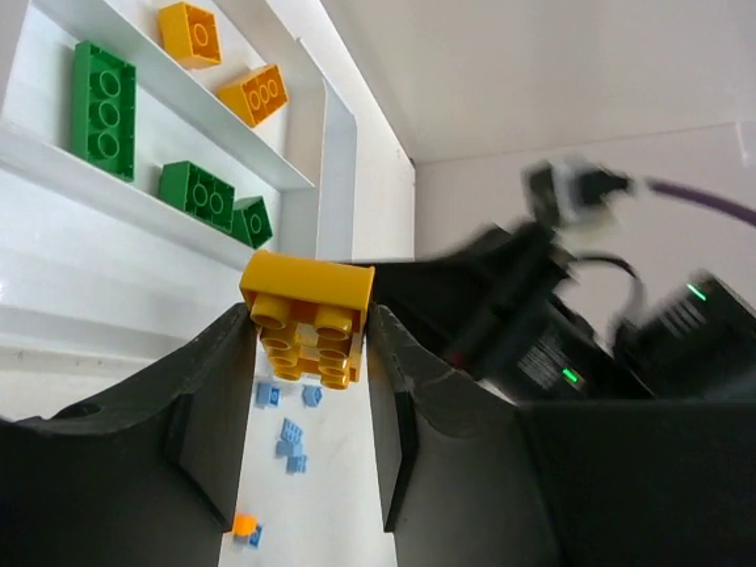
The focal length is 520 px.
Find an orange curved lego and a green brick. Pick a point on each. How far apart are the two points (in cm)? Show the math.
Orange curved lego: pixel (307, 305), depth ≈ 13.4 cm
Green brick: pixel (104, 78), depth ≈ 25.9 cm
Gap in the image plane ≈ 15.2 cm
Depth gap = 25.9 − 13.4 = 12.5 cm
Distance = √(gap in the image plane² + depth gap²) = √(15.2² + 12.5²) = 19.7 cm
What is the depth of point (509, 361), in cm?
26.6
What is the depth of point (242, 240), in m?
0.35
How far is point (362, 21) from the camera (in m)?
0.63
